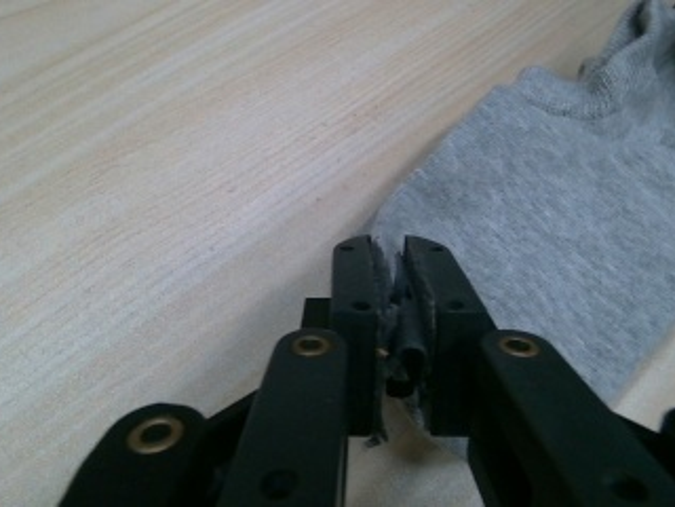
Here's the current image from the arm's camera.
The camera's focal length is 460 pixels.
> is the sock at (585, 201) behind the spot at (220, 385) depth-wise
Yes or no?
Yes.
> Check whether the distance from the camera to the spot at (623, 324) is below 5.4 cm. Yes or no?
No.
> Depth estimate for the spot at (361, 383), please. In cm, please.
Roughly 7.8 cm.
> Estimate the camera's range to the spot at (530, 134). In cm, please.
Roughly 14.4 cm.
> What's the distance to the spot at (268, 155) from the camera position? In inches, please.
Roughly 5.6 in.
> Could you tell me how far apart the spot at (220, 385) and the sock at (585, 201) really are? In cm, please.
Roughly 11.5 cm.
